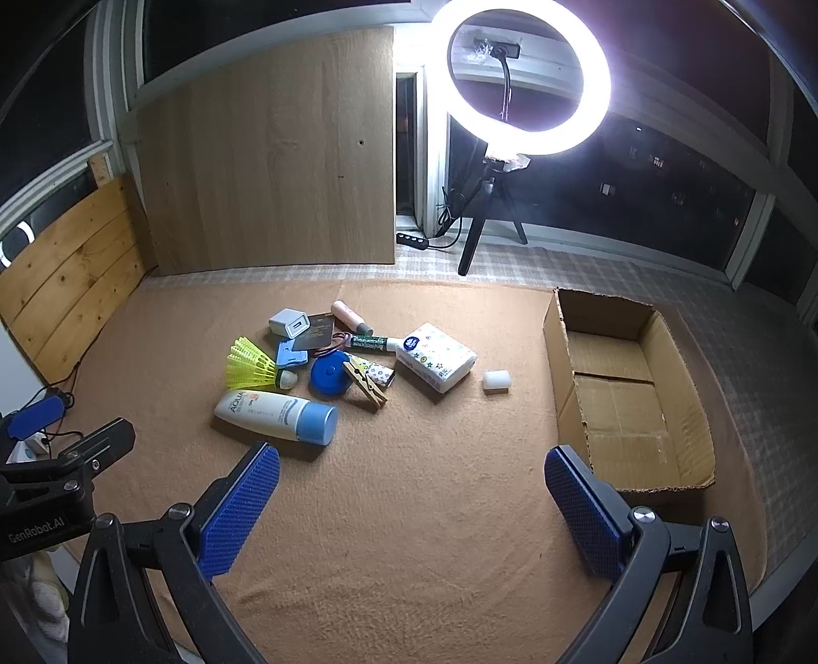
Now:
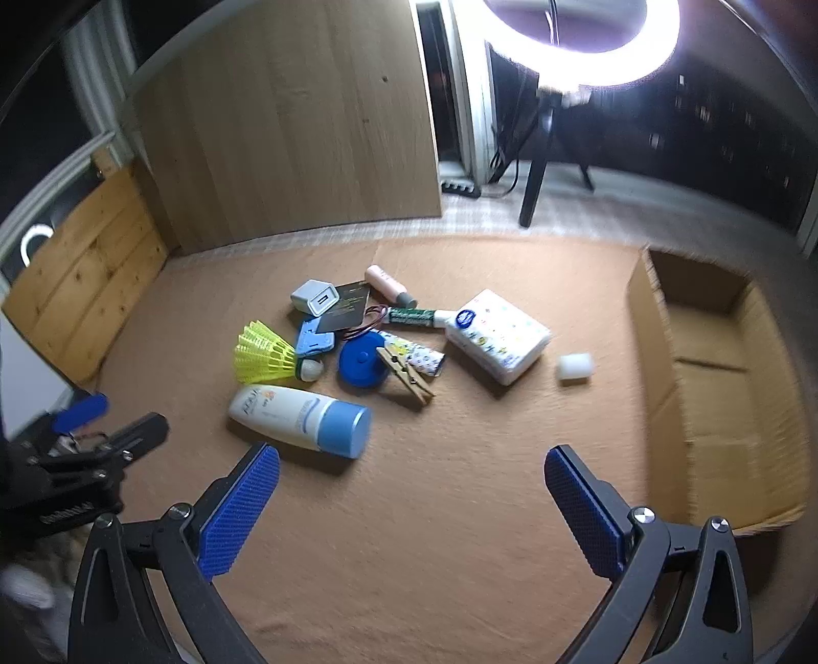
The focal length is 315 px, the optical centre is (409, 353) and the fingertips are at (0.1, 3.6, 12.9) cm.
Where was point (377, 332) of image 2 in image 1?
[341, 352]
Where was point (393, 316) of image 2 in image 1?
[354, 341]
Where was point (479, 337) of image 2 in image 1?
[421, 357]
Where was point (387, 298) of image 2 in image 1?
[349, 327]
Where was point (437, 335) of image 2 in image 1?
[389, 357]
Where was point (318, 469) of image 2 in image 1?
[294, 457]
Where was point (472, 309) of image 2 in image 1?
[416, 336]
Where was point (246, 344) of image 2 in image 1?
[237, 354]
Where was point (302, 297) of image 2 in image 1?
[280, 321]
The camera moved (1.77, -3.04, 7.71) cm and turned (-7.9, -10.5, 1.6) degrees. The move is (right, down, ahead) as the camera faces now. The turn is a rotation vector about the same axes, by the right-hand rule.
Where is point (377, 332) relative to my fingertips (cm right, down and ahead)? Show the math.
Match in image 1: (341, 352)
Lens distortion: small
Corrected for the turn = (341, 352) rotated by (7.9, 10.5, -1.6) degrees = (399, 310)
Disparity in x = 399 - 377 = 22 px
Pixels from centre = 399 - 409 = -10 px
Depth = (focal length × move right - pixels from centre × move ahead) / disparity = (315 × 1.77 - (-10) × 7.71) / 22 = (557.55 - (-77.1)) / 22 = 634.65 / 22 = 28.8 cm
Right of the camera = (x - centre x) × depth / focal length = (377 - 409) × 28.8 / 315 = -2.9 cm
Down from the camera = (y - centre y) × depth / focal length = (332 - 353) × 28.8 / 315 = -1.9 cm
From the fingertips = (right, down, depth) - fingertips = (-2.9, -1.9, 28.8) - (0.1, 3.6, 12.9) = (-3.0, -5.5, 15.9) cm
Between the fingers? no
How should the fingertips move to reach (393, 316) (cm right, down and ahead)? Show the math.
Match in image 1: (354, 341)
Lens distortion: small
Corrected for the turn = (354, 341) rotated by (7.9, 10.5, -1.6) degrees = (411, 298)
Disparity in x = 411 - 393 = 18 px
Pixels from centre = 411 - 409 = 2 px
Depth = (focal length × move right - pixels from centre × move ahead) / disparity = (315 × 1.77 - 2 × 7.71) / 18 = (557.55 - 15.42) / 18 = 542.13 / 18 = 30.1 cm
Right of the camera = (x - centre x) × depth / focal length = (393 - 409) × 30.1 / 315 = -1.5 cm
Down from the camera = (y - centre y) × depth / focal length = (316 - 353) × 30.1 / 315 = -3.5 cm
From the fingertips = (right, down, depth) - fingertips = (-1.5, -3.5, 30.1) - (0.1, 3.6, 12.9) = (-1.6, -7.1, 17.2) cm
Between the fingers? no
